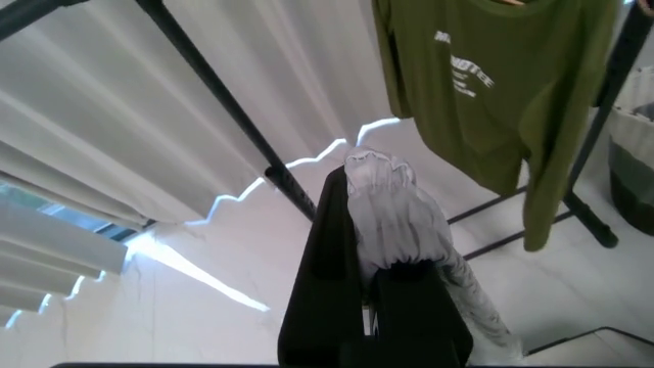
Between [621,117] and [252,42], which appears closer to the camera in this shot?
[621,117]

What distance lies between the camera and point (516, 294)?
100.8 centimetres

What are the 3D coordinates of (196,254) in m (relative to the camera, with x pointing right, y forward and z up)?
(-0.590, 1.534, -0.318)

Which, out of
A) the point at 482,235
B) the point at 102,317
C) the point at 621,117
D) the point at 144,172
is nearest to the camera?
the point at 621,117

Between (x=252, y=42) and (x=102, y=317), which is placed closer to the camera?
(x=252, y=42)

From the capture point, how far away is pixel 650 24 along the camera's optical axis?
571mm

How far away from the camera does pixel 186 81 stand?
110.3cm

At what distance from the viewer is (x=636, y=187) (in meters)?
0.853

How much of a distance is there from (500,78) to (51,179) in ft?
5.028

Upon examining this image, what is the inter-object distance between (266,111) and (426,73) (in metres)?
0.808

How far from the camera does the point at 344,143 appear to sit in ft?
5.005

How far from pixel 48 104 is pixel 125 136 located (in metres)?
0.235

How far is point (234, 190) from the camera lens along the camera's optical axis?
1592 millimetres

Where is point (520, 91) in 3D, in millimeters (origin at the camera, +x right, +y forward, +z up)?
(249, 417, 119)

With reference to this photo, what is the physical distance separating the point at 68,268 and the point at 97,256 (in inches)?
5.99

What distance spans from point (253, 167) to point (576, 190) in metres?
1.197

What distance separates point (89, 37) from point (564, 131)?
1.143 m

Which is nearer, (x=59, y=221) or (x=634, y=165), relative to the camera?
(x=634, y=165)

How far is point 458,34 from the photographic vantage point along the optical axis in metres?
0.470

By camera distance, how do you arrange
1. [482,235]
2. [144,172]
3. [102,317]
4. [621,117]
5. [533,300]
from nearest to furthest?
[621,117], [533,300], [482,235], [144,172], [102,317]

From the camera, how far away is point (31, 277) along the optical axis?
153.1 centimetres

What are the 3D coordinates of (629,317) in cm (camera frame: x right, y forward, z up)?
(82.7, 88.9, -35.7)

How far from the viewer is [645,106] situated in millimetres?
861
